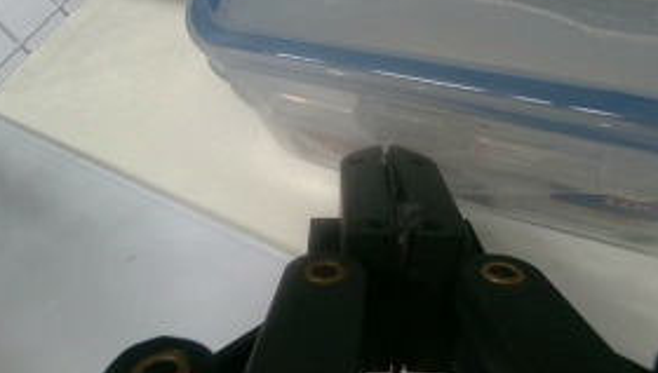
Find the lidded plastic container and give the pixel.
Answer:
(541, 38)

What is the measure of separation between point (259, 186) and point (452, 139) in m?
0.076

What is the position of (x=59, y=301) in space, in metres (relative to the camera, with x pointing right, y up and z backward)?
(-0.085, -0.036, -0.162)

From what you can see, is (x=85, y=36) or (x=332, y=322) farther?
(x=85, y=36)

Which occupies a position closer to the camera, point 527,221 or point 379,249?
point 379,249

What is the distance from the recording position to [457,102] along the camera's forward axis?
77 mm

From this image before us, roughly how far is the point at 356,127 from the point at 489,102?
1.07 inches

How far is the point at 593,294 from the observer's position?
10.9 centimetres

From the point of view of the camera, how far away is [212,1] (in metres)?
0.121

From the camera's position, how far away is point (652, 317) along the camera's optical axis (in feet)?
0.340

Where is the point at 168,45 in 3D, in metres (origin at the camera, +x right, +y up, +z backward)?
(-0.062, 0.055, -0.196)

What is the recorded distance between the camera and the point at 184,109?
0.573 feet

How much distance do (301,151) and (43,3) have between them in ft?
0.695

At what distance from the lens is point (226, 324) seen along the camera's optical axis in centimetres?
14.3

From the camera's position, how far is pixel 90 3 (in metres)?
0.230

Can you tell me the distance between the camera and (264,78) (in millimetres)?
101

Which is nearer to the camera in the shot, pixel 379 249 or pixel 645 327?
pixel 379 249
